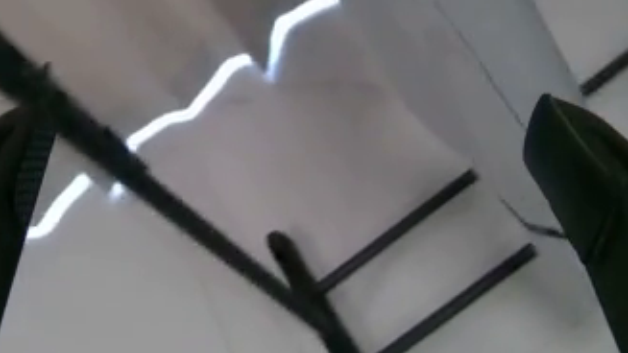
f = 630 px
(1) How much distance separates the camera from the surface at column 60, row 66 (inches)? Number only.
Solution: 44.5
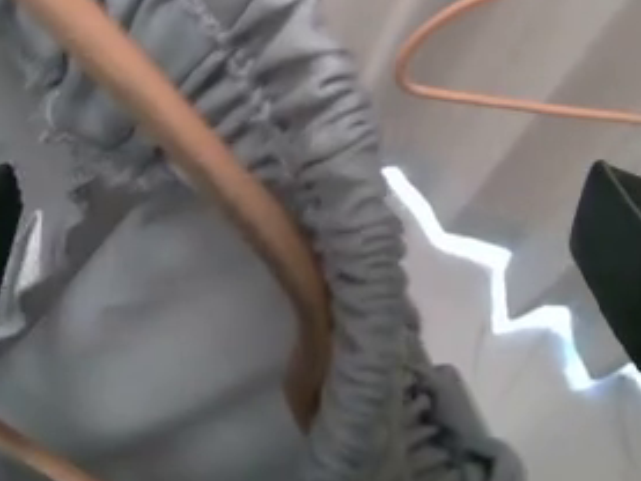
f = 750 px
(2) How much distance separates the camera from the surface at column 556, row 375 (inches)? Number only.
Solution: 52.7
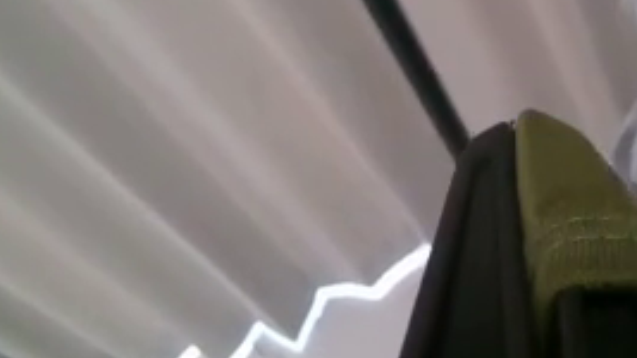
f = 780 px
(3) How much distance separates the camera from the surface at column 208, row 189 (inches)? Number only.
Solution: 57.7
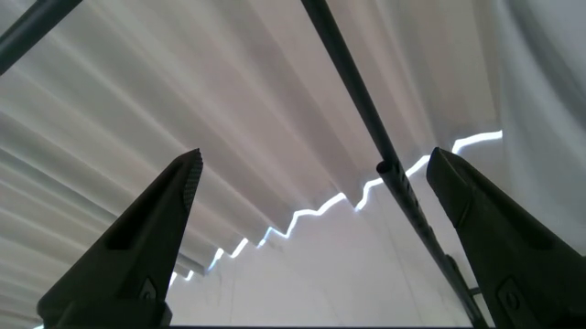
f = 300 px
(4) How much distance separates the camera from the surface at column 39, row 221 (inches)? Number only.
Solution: 50.3
